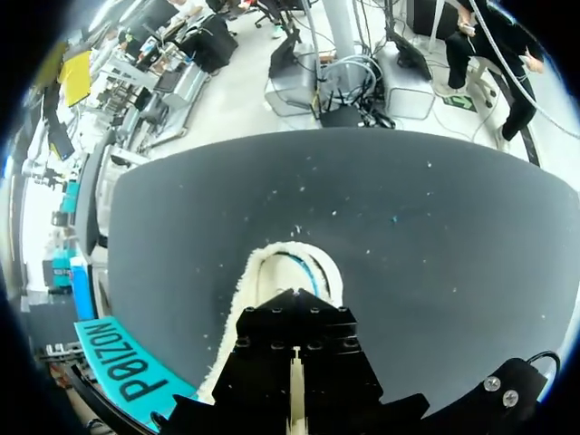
Next, the distance between the spot at pixel (405, 105) and the spot at pixel (313, 95). (in cm) No need to be exact. Number only.

44

The spot at pixel (384, 197) — depth (cm)? No need to be exact. Number only.

15

What's the length of the vector from the spot at pixel (178, 155) to the spot at pixel (335, 100) (cm)? No need to be exact. Number only.

81

Please compute the straight-line distance between the spot at pixel (384, 197) and the spot at pixel (277, 199). (in cm) No need to be exact. Number only.

10

